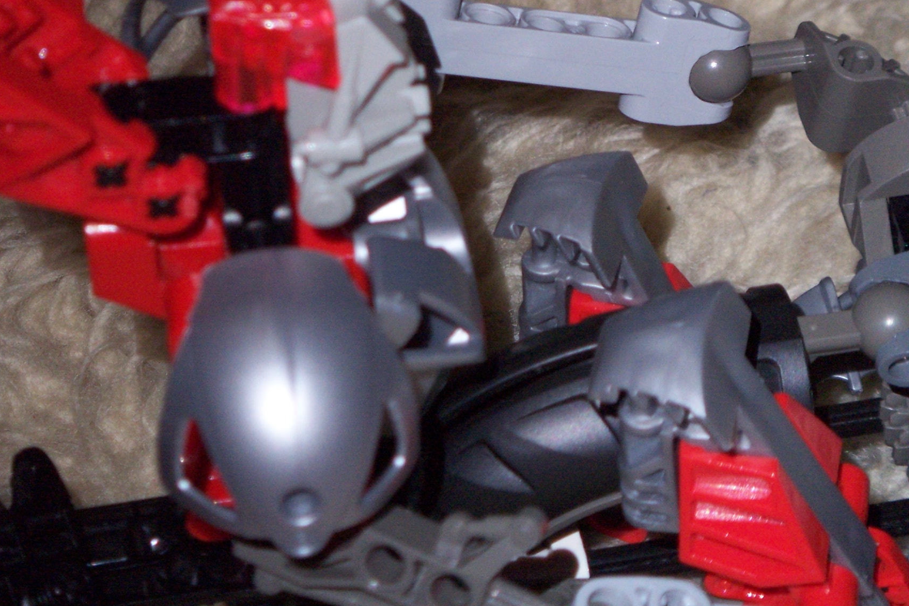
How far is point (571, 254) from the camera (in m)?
0.473
